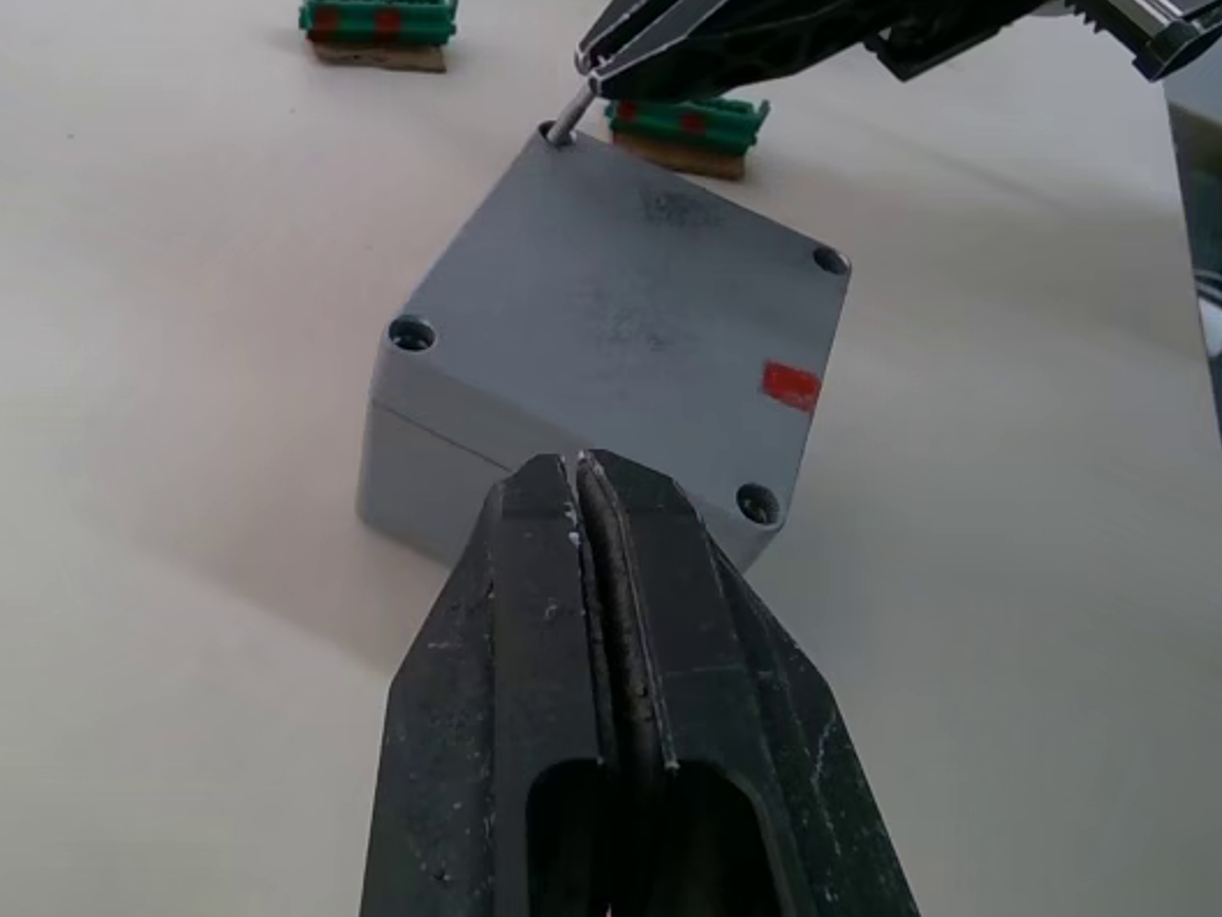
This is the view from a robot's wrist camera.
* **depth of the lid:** 0.168m
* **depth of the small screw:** 0.189m
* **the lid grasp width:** 0.074m
